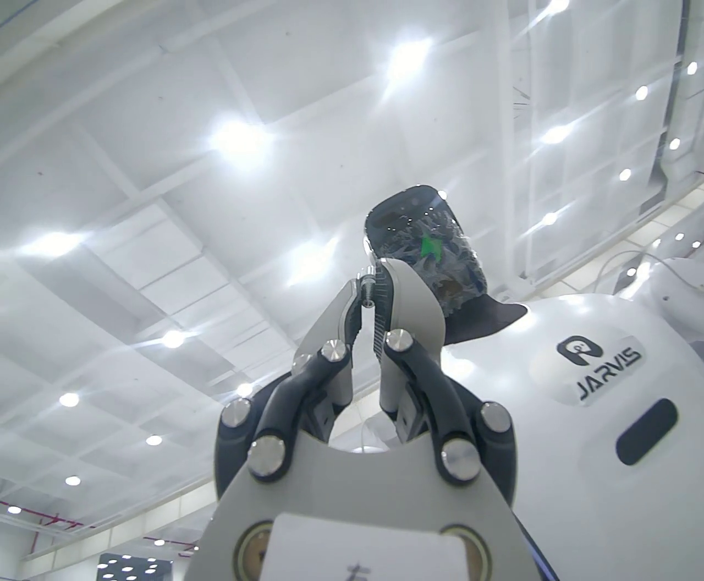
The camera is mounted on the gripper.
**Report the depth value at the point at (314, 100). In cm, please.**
around 326 cm

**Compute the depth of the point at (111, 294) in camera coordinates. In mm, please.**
around 4085 mm

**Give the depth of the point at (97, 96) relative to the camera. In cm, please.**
around 298 cm

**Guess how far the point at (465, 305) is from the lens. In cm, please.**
around 39 cm

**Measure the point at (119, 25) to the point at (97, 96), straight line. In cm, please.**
around 90 cm

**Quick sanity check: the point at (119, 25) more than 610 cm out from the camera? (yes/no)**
no

